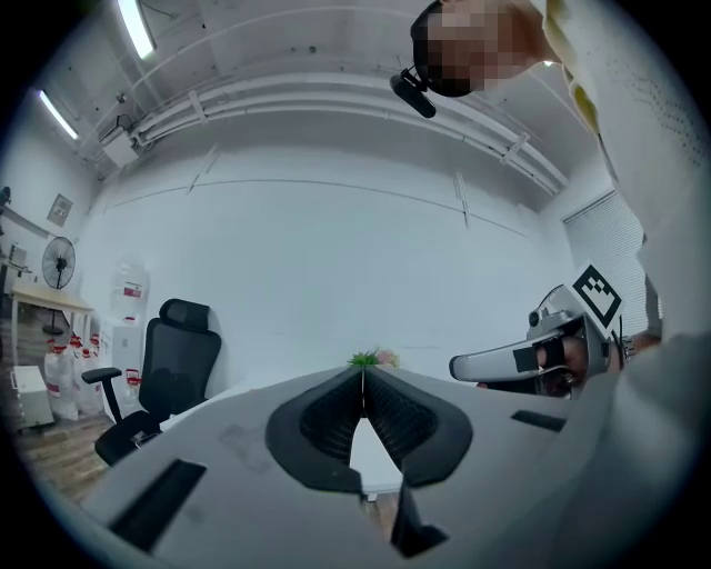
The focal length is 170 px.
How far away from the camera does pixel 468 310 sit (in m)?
0.988

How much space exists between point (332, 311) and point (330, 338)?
148 mm

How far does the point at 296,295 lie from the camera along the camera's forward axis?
3.032 feet

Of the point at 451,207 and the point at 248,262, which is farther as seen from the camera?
the point at 451,207

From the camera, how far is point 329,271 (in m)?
0.974

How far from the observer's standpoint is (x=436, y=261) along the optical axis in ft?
3.441

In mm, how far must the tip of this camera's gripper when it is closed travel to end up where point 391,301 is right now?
875

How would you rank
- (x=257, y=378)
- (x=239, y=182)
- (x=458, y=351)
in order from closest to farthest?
(x=257, y=378) < (x=458, y=351) < (x=239, y=182)

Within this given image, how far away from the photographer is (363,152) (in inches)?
49.31

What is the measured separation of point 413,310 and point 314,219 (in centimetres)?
85.1

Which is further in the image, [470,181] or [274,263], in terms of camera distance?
[470,181]

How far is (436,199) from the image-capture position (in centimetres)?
117.9

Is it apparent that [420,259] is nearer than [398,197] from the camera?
Yes

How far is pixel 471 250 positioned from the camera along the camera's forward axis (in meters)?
1.100

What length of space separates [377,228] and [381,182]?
0.433 meters

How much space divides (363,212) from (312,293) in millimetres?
637

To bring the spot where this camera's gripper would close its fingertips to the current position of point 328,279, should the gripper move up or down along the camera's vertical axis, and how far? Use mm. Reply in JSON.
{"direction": "up", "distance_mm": 83}

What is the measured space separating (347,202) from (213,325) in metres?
1.175

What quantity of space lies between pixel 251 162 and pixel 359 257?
1.298 meters

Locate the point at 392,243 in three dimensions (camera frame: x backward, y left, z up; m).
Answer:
(-1.051, -0.223, 0.262)

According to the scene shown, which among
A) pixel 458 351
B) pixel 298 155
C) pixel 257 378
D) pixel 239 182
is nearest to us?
pixel 257 378

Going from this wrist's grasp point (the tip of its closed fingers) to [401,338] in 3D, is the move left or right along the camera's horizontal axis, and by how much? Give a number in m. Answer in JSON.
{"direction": "right", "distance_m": 0.240}

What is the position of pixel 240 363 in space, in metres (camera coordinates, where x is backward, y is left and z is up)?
(-0.794, 0.672, -0.456)

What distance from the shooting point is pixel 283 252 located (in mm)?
975

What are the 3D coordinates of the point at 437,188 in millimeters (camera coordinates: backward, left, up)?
(-1225, -666, 812)

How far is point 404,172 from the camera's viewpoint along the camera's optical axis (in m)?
1.233

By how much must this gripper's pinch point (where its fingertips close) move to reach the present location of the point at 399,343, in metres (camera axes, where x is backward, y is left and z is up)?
(-0.797, -0.226, -0.284)
